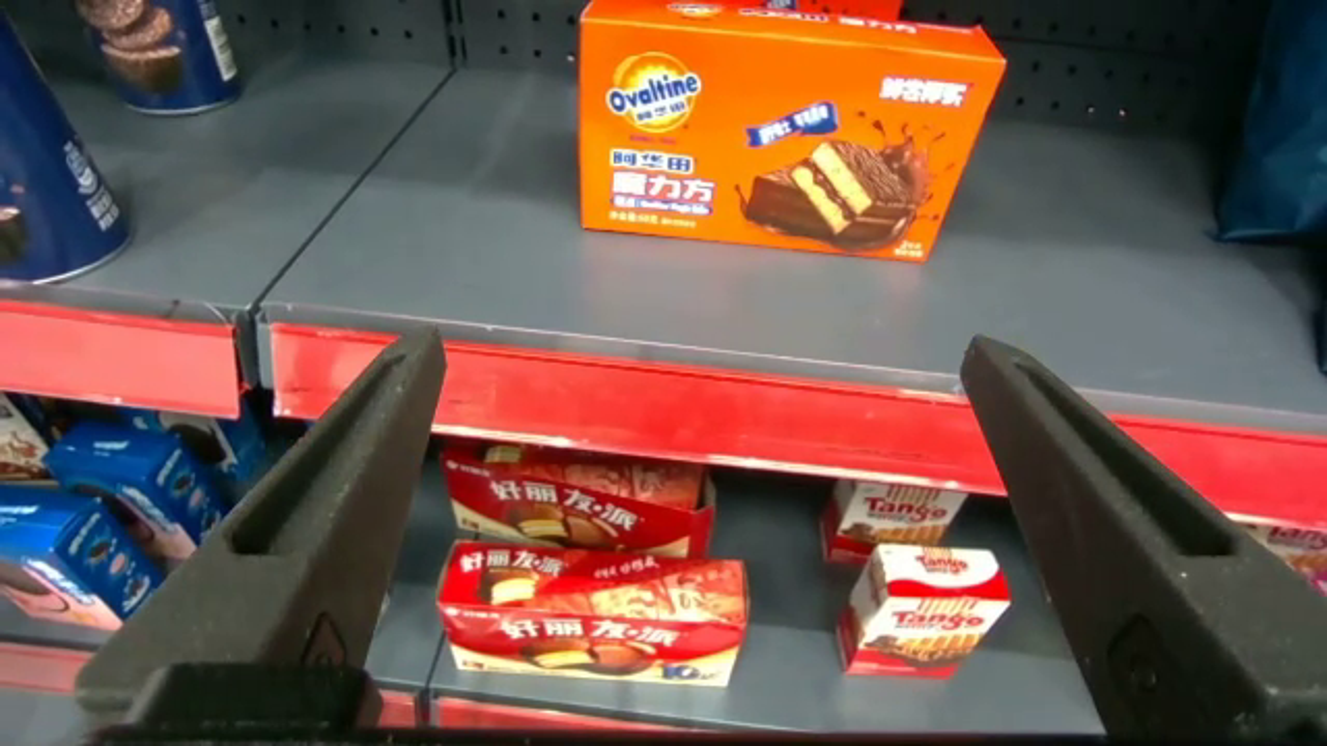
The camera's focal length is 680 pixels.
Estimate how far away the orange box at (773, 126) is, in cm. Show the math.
Real span ≈ 17.5 cm
Endpoints: (581, 106), (970, 147)
Apparent span = sqrt((970 - 581)^2 + (147 - 106)^2) = 391 px
Depth = focal length * real span / apparent span = 680 * 17.5 / 391 = 30.4 cm
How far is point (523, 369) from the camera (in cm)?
28.4
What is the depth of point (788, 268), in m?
0.33
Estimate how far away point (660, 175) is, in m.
0.32
